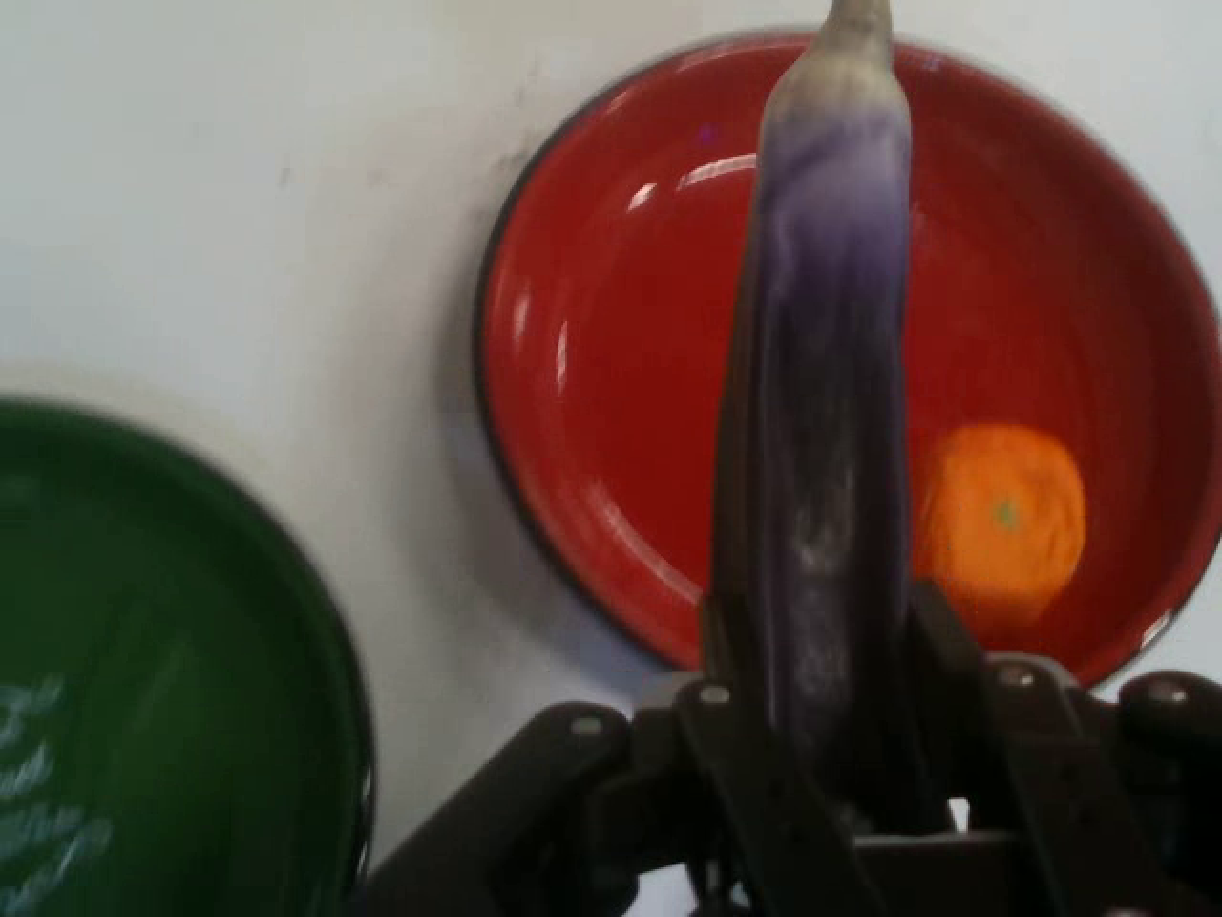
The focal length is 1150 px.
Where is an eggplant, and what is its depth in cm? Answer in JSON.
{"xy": [808, 591], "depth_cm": 16.8}
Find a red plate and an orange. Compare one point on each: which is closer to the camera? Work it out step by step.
Red plate: at (1062, 319), depth ≈ 41.3 cm
Orange: at (999, 507), depth ≈ 33.4 cm
Compare the depths: 33.4 < 41.3
Answer: orange
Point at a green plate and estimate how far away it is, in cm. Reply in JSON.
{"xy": [184, 725], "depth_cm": 33.4}
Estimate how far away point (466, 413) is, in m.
0.377
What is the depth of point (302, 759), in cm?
32.8
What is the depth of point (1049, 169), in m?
0.416
